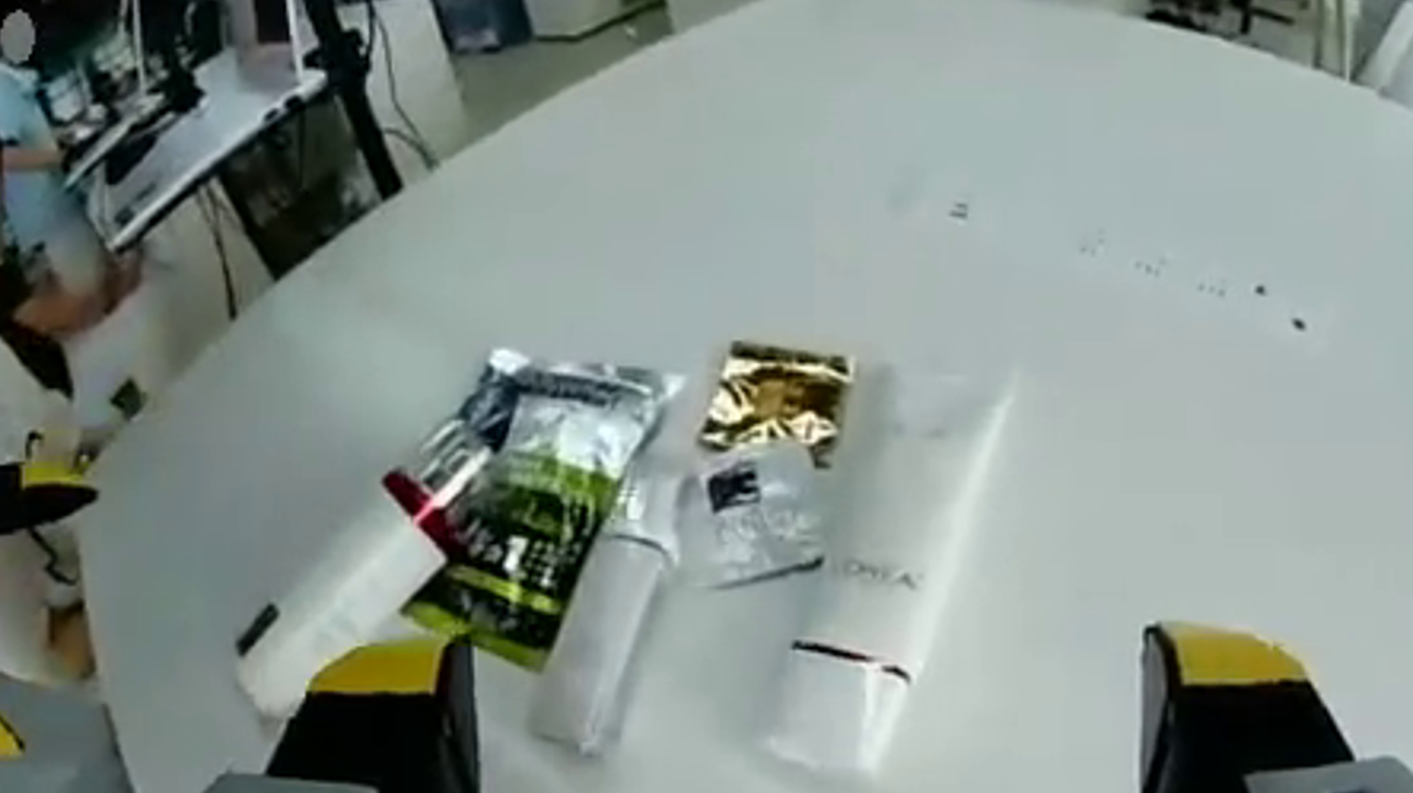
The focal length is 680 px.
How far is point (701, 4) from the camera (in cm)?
267.5
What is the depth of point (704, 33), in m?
0.780
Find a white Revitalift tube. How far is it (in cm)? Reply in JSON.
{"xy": [918, 460], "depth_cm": 27.3}
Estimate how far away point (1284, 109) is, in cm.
54.0
